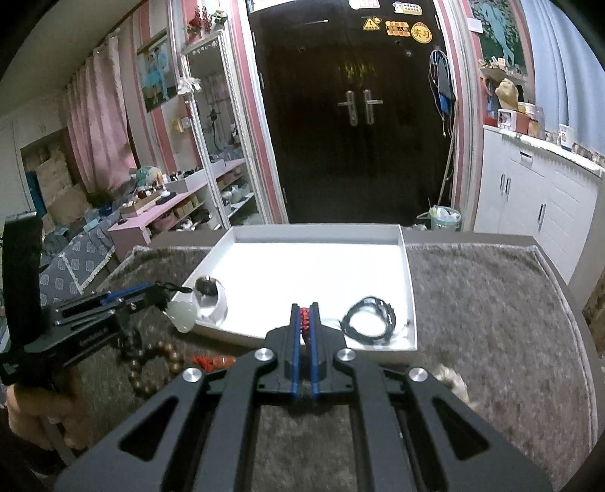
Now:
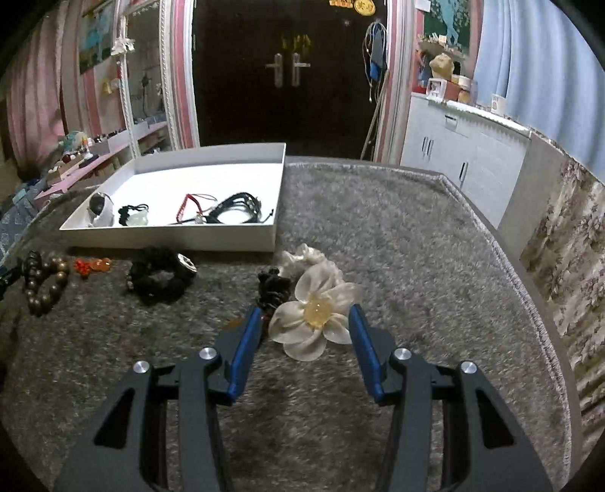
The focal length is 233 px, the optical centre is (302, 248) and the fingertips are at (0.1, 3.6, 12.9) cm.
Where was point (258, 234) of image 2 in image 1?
[402, 354]
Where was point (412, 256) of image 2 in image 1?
[514, 355]
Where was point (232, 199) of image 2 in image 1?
[362, 301]
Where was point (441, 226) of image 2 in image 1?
[536, 315]
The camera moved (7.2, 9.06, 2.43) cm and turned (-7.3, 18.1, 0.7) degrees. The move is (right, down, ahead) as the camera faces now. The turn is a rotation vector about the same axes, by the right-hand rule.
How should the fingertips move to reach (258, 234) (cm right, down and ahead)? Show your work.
Same point in image 1: (402, 354)
Lens distortion: too large to triangulate
Depth ≈ 21.1 cm
Right of the camera = (x − centre x) × depth ÷ focal length = (258 − 302) × 21.1 ÷ 233 = -4.0 cm
Down from the camera = (y − centre y) × depth ÷ focal length = (234 − 248) × 21.1 ÷ 233 = -1.3 cm
Offset = (right, down, depth) − fingertips = (-4.0, -1.3, 21.1) − (0.1, 3.6, 12.9) = (-4.1, -4.9, 8.2) cm
Would closing now pinch that exact spot? no
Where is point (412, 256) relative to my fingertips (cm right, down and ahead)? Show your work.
Same point in image 1: (514, 355)
Lens distortion: too large to triangulate
Depth ≈ 22.9 cm
Right of the camera ≈ 11.7 cm
Down from the camera ≈ 0.8 cm
Offset = (right, down, depth) − fingertips = (11.7, 0.8, 22.9) − (0.1, 3.6, 12.9) = (11.6, -2.8, 10.0) cm
Would closing now pinch that exact spot? no
